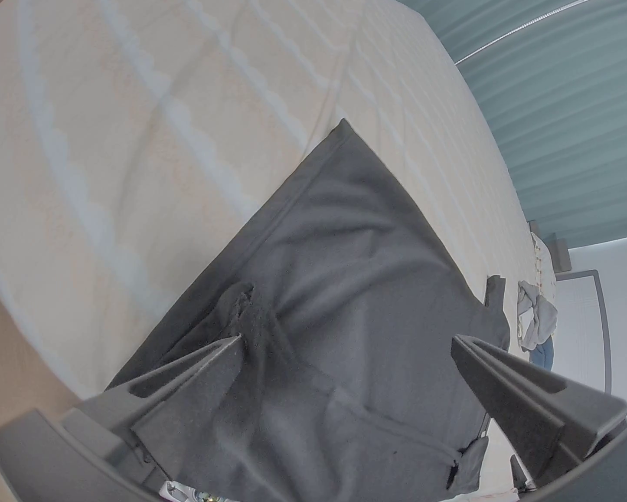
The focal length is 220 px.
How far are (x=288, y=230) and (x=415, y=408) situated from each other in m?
0.224

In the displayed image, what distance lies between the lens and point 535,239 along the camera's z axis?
3.485 feet

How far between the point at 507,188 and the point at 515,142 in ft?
2.086

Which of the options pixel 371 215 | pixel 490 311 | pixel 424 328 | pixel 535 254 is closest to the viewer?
pixel 371 215

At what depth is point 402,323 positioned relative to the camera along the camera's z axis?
0.672 feet

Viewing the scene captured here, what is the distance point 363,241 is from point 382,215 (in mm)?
39

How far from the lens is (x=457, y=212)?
34.0 cm

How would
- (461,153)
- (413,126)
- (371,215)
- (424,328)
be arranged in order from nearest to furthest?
(371,215) → (424,328) → (413,126) → (461,153)

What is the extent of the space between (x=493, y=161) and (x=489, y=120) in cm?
73.6

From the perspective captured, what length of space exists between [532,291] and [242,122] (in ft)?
3.065

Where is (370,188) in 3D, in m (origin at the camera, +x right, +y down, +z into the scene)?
(0.053, -0.058, 0.199)

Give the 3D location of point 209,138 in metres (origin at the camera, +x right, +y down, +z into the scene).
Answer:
(-0.072, -0.073, 0.135)

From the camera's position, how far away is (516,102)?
2.736 feet

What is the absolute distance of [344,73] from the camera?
8.95 inches

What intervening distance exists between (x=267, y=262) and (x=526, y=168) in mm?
1802

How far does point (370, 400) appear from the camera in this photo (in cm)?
16.9

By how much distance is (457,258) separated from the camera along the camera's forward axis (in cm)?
31.3

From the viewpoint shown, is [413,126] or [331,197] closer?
[331,197]

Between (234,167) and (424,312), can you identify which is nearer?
(234,167)

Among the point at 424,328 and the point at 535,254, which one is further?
the point at 535,254

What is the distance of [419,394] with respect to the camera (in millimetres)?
204

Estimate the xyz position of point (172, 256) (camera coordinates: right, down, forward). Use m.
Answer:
(-0.079, 0.004, 0.118)

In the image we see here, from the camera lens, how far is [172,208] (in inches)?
4.72
